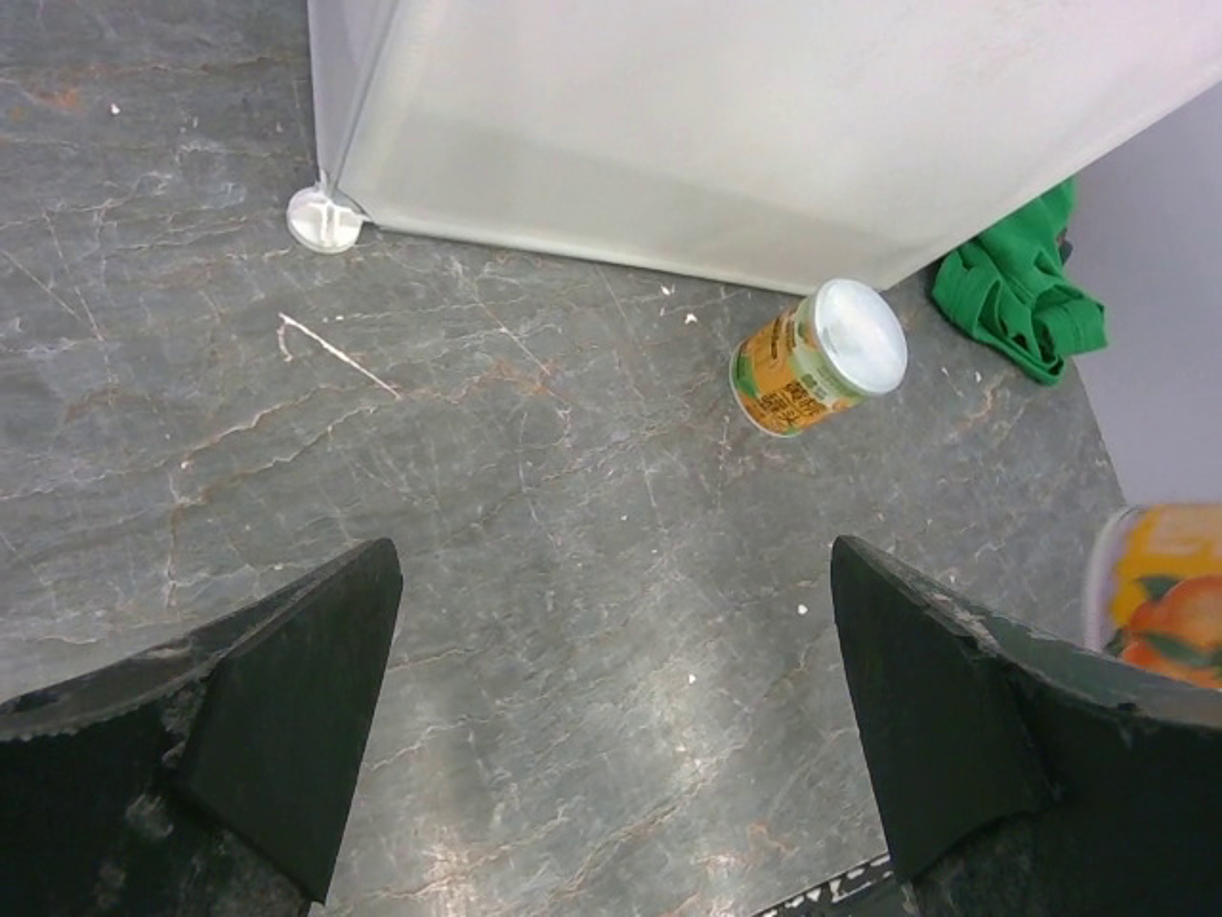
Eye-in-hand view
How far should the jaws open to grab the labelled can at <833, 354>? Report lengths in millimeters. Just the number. 67
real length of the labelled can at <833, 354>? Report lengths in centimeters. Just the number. 11.0
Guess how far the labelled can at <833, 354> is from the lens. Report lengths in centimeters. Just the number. 43.2
